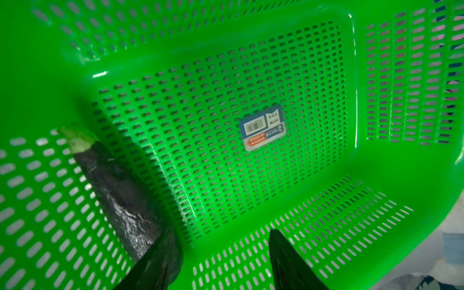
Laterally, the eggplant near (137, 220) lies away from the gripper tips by 7.5 cm to the left.
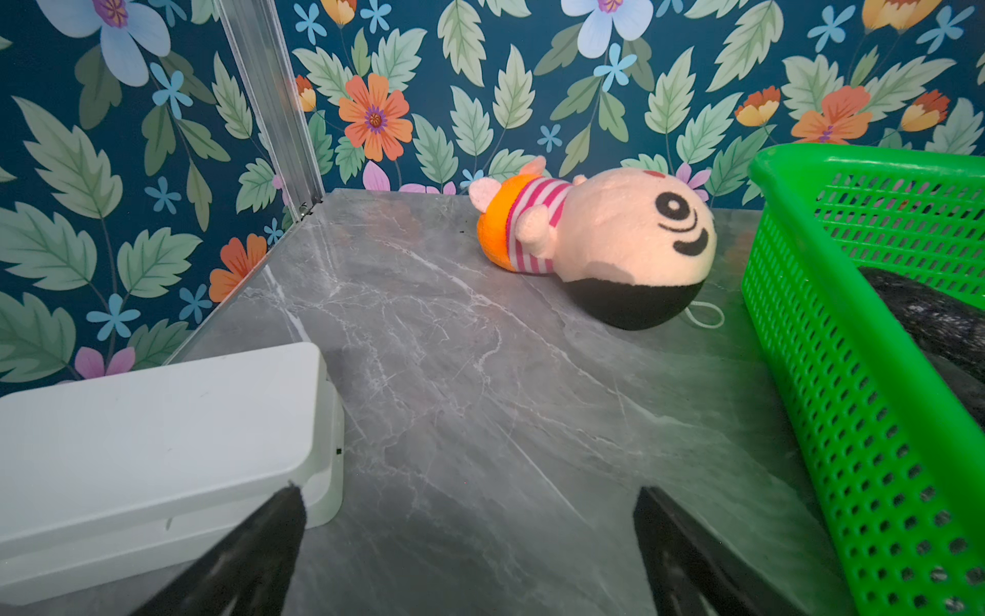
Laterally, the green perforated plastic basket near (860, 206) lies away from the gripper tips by 29.5 cm to the right.
